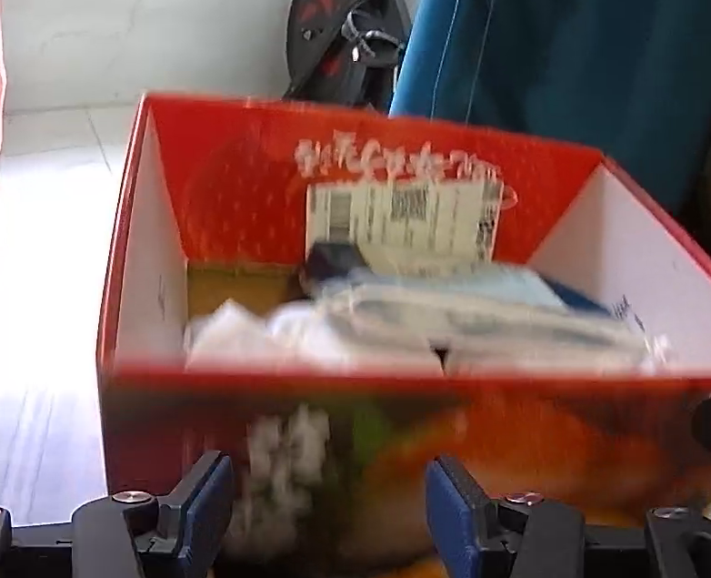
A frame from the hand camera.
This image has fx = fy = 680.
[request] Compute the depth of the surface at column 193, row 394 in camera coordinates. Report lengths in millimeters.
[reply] Approx. 199 mm.
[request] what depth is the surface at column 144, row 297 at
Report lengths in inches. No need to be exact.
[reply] Approx. 11 in.
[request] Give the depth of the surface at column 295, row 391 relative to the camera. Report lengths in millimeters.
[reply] Approx. 206 mm.
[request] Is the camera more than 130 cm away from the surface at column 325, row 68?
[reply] Yes.
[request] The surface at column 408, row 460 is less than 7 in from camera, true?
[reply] No.
